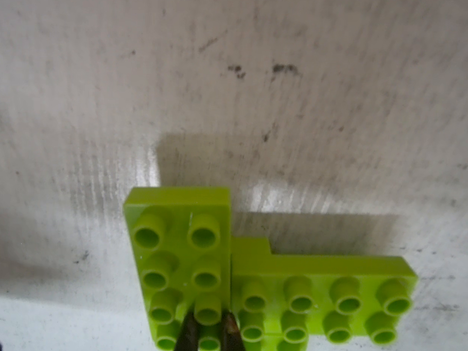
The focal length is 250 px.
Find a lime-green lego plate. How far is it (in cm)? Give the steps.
Position in the image: (177, 220)
Endpoints: (137, 269), (230, 267)
Size in pixels = √((230 − 137)² + (269 − 267)²) = 93 px
True size ≈ 3.1 cm
Depth = focal length × true size ÷ size in pixels = 250 × 3.1 ÷ 93 = 8.3 cm
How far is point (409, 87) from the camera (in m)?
0.081
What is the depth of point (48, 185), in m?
0.099
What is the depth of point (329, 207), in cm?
10.1
